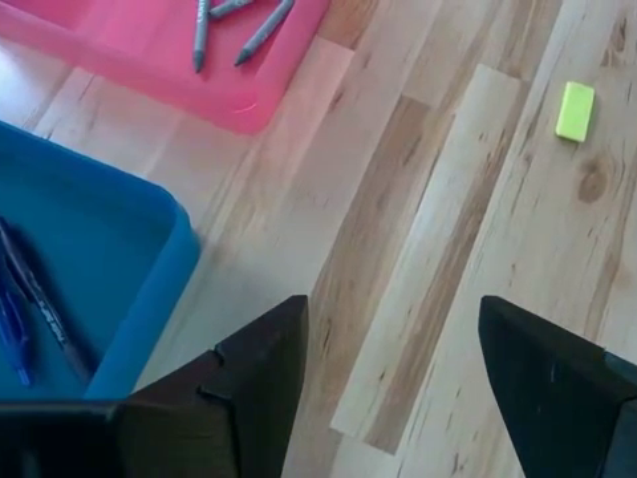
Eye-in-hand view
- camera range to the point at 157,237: 0.298 m.
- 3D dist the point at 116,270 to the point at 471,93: 0.279 m.
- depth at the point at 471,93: 0.313 m.
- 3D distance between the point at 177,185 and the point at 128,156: 0.042 m.
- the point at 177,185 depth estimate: 0.308 m.
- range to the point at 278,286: 0.290 m.
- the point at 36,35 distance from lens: 0.309 m.
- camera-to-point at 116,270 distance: 0.295 m.
